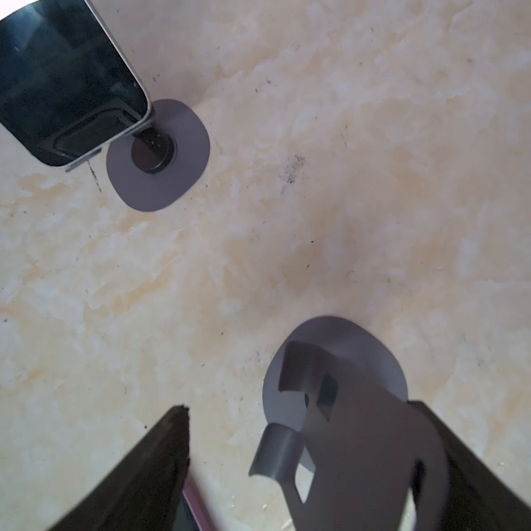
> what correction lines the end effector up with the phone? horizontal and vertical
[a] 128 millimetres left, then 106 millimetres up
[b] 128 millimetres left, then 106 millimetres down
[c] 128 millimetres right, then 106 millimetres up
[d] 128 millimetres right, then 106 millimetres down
a
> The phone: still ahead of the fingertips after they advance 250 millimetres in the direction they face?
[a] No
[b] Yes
a
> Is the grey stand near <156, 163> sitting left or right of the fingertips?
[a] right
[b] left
b
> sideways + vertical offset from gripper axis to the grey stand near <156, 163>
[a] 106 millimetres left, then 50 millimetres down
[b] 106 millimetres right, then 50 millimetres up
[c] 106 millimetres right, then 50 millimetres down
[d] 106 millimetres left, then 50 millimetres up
d
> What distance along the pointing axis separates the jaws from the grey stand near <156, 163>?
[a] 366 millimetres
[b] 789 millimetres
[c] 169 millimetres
c
